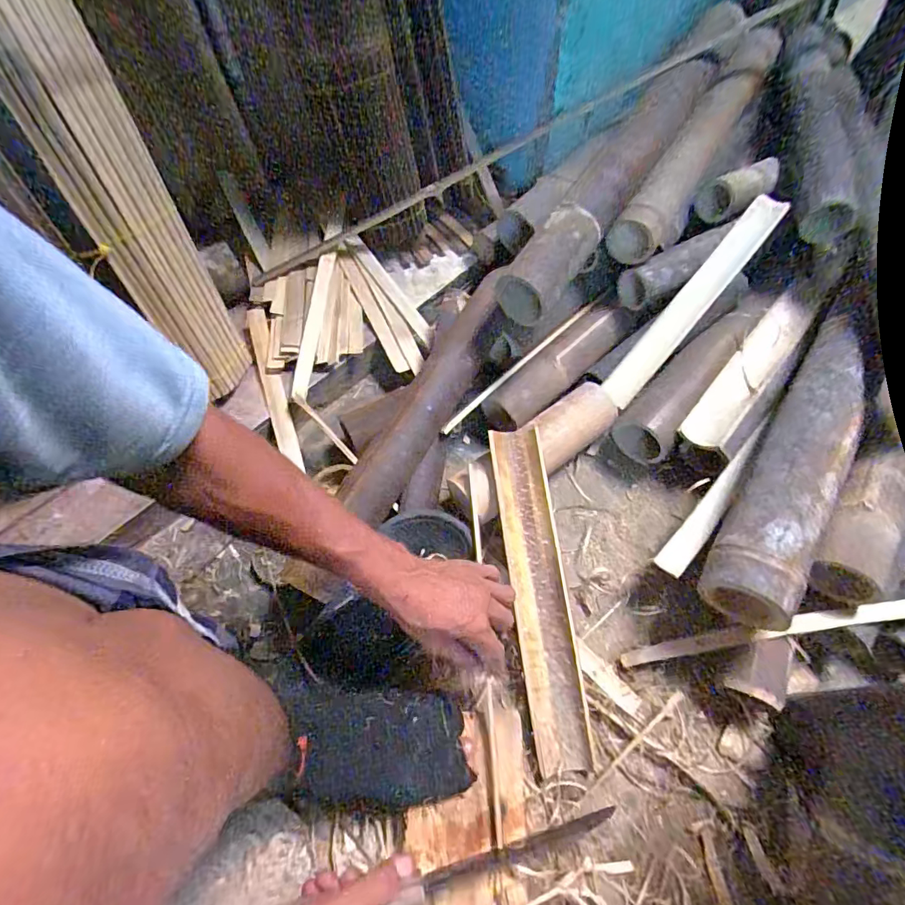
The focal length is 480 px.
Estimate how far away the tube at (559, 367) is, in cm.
67.8
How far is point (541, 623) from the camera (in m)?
0.53
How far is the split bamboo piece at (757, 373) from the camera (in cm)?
63.8
